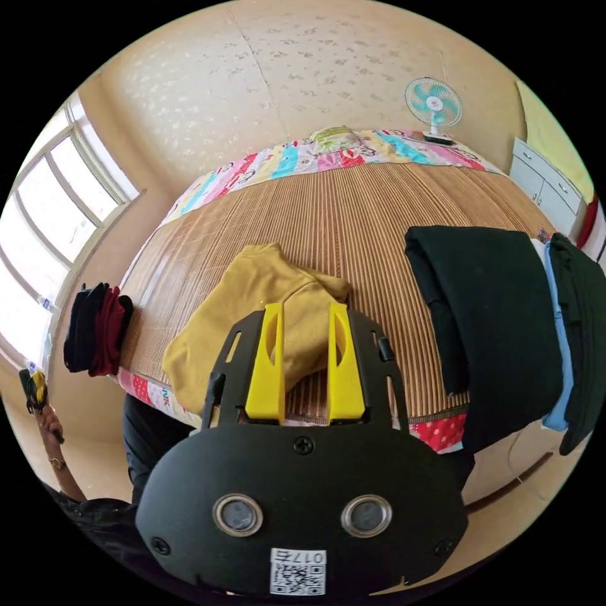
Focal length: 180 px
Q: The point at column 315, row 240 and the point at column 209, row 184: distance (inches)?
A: 64.2 inches
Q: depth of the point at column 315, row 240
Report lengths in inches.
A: 21.1 inches
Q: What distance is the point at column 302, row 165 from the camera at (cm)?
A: 93.7 centimeters
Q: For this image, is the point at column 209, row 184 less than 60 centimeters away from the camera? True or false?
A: false
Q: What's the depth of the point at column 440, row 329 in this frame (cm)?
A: 28.4 centimeters
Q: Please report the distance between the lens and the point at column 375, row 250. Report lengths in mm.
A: 456 millimeters
